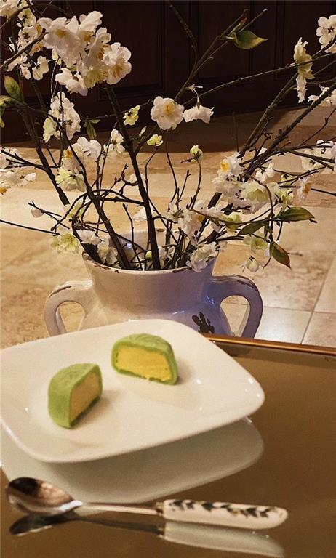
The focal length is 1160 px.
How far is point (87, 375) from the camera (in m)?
0.737
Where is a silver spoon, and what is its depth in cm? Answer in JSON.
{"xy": [166, 509], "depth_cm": 64.7}
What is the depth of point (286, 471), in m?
0.695
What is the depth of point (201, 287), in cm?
91.7
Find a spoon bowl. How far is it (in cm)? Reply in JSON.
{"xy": [39, 497], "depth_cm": 65.9}
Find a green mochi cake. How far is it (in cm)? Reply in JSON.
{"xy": [145, 357], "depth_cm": 76.8}
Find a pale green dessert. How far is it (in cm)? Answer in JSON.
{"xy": [73, 393], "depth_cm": 71.8}
